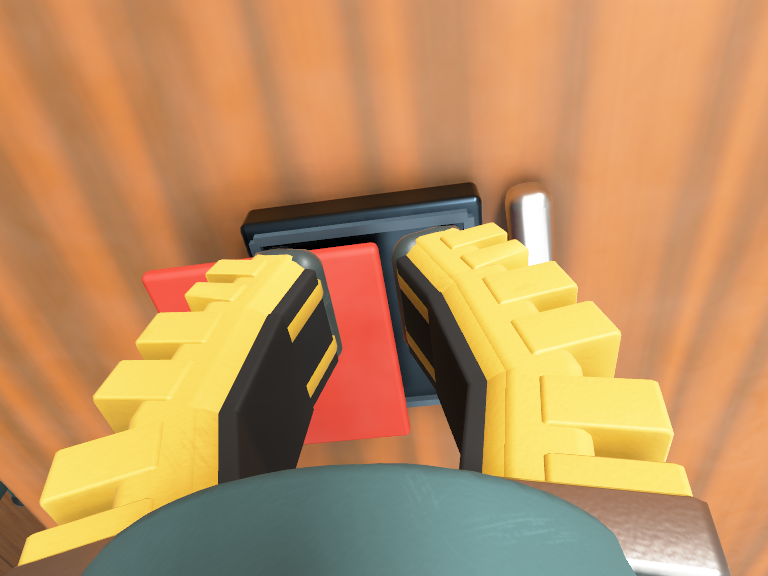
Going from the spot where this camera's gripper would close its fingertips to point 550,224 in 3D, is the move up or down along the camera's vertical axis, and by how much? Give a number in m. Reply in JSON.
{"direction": "up", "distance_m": 0.038}

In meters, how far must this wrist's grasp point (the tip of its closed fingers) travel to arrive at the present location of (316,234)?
0.132

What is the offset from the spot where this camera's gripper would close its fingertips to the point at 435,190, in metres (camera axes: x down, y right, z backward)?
(-0.055, 0.030, -0.130)

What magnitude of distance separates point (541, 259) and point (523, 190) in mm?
37

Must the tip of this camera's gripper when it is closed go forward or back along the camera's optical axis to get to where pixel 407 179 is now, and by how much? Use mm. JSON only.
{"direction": "forward", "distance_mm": 136}

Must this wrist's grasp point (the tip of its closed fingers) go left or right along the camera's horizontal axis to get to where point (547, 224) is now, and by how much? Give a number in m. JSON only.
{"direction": "right", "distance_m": 0.084}

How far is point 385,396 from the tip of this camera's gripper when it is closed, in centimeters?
16.6

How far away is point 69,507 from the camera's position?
6.9 centimetres

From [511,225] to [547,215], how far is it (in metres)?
0.018

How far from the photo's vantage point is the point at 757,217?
0.265 m

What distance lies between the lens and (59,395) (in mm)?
346

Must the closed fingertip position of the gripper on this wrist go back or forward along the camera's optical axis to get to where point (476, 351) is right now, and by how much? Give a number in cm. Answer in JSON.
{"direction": "back", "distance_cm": 3.6}

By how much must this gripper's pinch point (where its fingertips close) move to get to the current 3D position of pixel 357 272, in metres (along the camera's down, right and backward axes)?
(-0.014, -0.008, -0.111)

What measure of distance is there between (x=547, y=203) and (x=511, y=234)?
24 mm

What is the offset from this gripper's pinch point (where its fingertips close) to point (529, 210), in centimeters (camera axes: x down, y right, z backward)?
(-4.4, 7.4, -12.1)

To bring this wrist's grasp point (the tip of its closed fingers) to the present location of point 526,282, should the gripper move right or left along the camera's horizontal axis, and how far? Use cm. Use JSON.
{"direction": "right", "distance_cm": 3.0}

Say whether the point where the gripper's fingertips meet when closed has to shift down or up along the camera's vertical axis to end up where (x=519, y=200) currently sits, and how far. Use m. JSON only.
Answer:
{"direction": "up", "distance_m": 0.049}

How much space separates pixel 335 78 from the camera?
0.226 m

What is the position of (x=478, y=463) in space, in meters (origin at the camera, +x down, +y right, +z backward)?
(0.023, 0.012, -0.066)

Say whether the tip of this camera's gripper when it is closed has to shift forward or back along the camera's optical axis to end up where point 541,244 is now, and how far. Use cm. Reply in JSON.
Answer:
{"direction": "forward", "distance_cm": 13.2}
